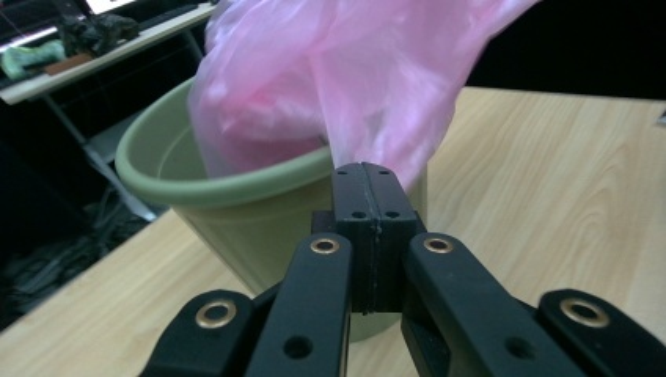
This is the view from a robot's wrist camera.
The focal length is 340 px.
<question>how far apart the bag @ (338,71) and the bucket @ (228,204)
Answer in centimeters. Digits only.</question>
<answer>8.0</answer>
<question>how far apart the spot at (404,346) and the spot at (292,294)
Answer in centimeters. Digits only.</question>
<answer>24.5</answer>
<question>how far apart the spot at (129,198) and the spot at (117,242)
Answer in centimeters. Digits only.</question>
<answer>40.1</answer>
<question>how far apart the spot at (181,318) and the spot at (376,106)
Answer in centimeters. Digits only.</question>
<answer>12.7</answer>
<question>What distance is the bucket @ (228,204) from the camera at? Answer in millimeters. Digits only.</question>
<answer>149</answer>
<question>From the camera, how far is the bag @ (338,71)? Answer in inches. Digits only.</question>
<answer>6.3</answer>
